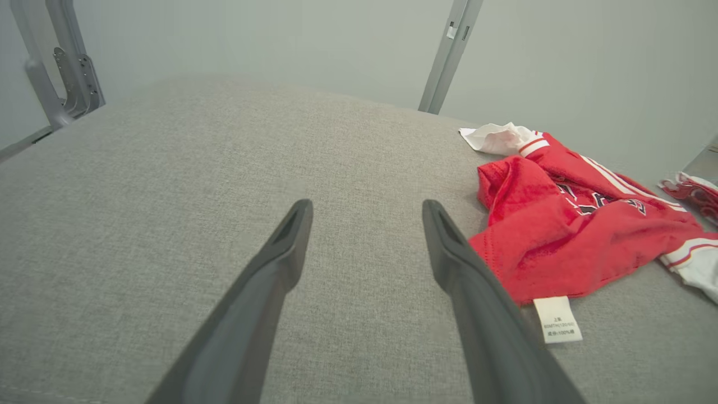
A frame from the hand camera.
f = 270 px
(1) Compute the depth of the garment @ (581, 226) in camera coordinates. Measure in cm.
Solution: 23.1 centimeters.
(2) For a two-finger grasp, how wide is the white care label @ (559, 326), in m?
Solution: 0.025 meters.
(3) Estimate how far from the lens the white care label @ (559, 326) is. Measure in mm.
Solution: 193 millimeters.
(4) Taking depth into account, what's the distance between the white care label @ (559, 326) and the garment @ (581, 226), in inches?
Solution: 3.6 inches.
